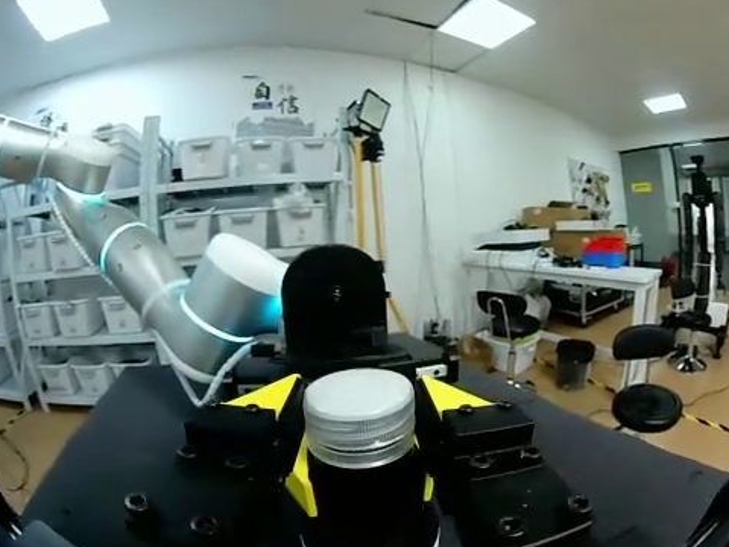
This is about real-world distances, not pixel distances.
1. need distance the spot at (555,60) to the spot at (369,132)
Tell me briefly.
The distance is about 2.13 meters.
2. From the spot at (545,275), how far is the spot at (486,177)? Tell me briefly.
I get 1.38 meters.
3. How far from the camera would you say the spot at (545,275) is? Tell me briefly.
The camera is 1.71 meters from the spot at (545,275).
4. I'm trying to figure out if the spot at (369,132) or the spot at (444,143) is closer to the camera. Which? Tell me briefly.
The spot at (369,132) is in front.
